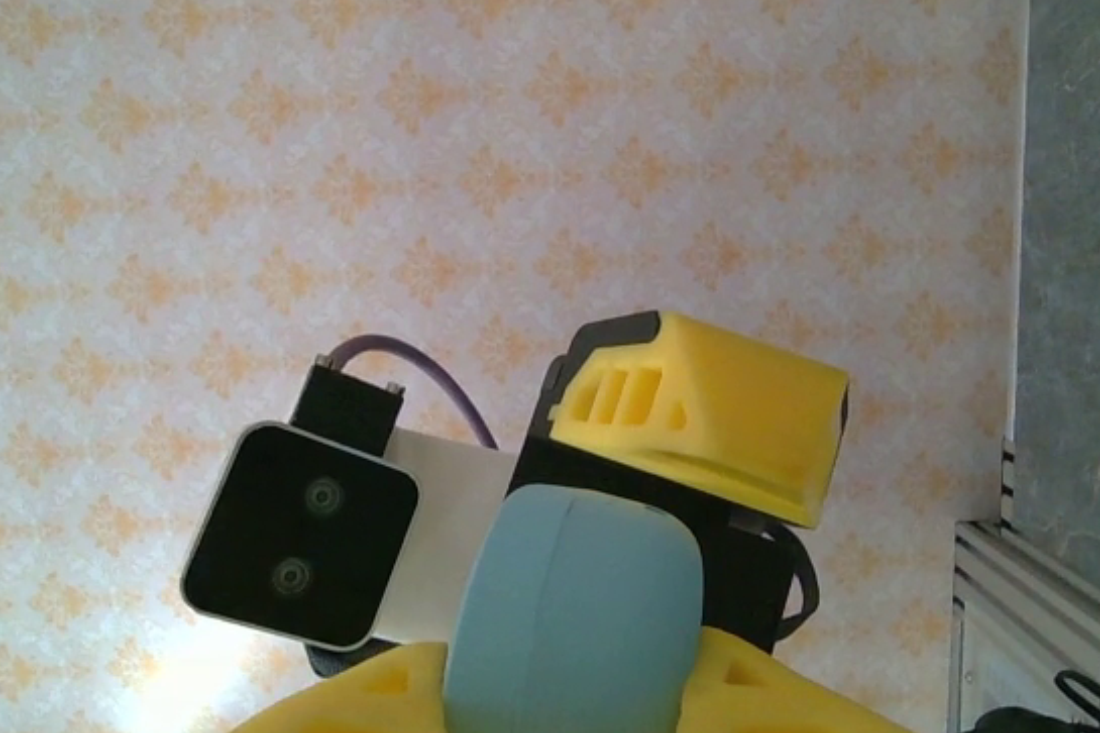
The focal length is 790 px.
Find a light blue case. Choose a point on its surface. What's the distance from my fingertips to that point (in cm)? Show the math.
Where the fingertips would meet: at (576, 682), depth ≈ 9.3 cm
Light blue case: at (576, 643), depth ≈ 8.0 cm
Ahead = object depth − fingertip depth = 8.0 − 9.3 = -1.3 cm
Right of the fingertips ≈ 0.0 cm
Down from the fingertips ≈ -0.9 cm
Straight-line distance = √(ahead² + right² + down²) = √((-1.3)² + 0.0² + (-0.9)²) = 1.6 cm
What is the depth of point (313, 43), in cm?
64.2
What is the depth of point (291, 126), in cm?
65.4
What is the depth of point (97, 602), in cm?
73.1
